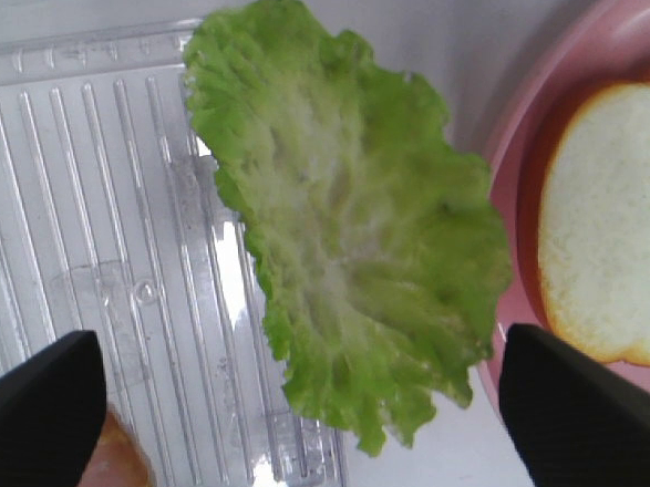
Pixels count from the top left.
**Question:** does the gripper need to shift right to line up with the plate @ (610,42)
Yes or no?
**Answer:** yes

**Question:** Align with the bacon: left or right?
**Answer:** left

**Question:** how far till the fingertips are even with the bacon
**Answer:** approximately 68 millimetres

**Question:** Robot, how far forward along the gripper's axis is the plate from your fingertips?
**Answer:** approximately 81 millimetres

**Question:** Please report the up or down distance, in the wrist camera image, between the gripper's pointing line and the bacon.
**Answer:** down 104 millimetres

